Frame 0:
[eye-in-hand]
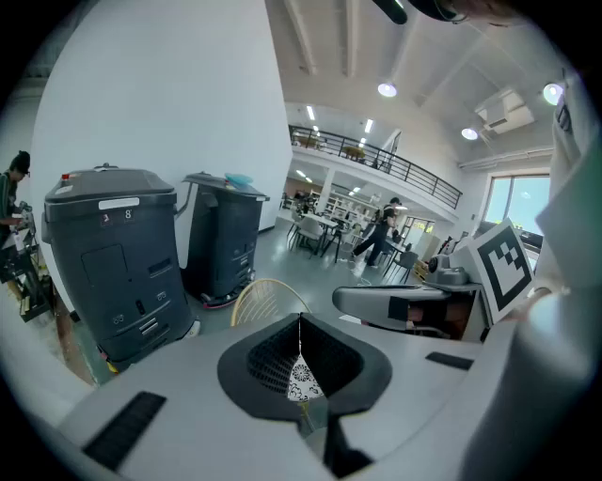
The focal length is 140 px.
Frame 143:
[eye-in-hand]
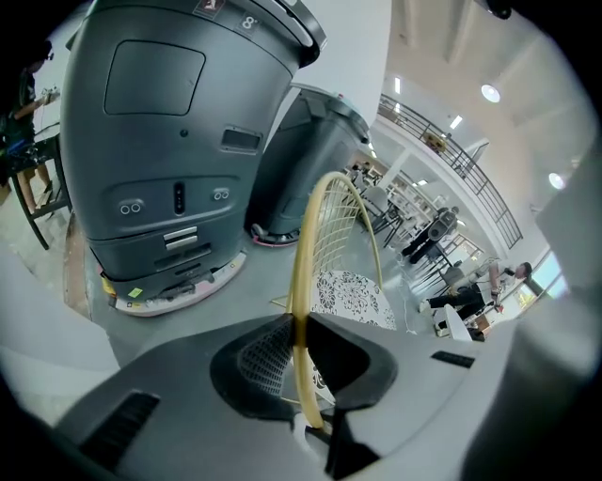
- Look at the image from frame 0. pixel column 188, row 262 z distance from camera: 105.6 cm.
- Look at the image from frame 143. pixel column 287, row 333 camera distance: 9.0 cm.
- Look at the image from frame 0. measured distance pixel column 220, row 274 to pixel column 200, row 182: 72.6 cm.
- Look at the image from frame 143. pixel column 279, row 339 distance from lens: 8.2 cm.
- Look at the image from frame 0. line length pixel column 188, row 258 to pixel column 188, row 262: 4.4 cm.
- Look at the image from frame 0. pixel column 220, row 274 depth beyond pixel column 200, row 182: 20.8 cm.
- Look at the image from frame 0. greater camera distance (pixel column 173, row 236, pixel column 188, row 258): Pixel column 188, row 258.
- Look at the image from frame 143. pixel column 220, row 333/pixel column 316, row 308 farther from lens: Pixel column 316, row 308.
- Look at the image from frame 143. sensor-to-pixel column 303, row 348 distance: 9.7 cm.
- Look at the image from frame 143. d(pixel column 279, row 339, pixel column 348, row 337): 4.4 cm.
